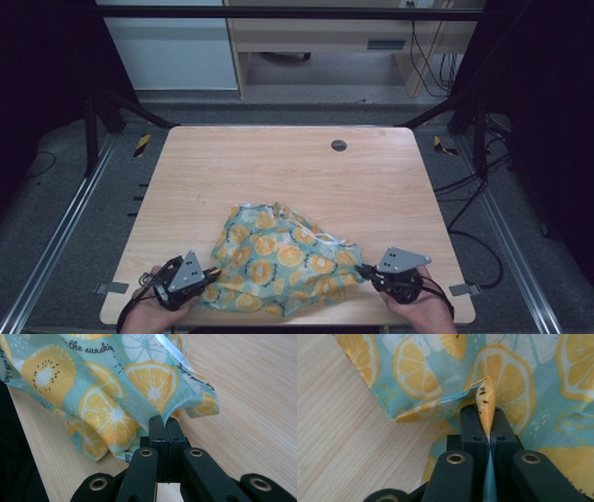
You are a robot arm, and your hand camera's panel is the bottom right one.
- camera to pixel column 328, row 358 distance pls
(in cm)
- 22.1 cm or so.
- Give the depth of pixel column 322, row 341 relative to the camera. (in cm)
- Its depth is about 23.4 cm.
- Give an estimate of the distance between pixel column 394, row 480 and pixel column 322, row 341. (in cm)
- 17.3 cm or so.
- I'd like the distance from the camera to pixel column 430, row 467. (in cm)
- Close to 14.9 cm.
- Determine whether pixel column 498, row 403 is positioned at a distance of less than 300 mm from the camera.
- Yep.
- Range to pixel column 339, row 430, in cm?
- About 18.0 cm from the camera.
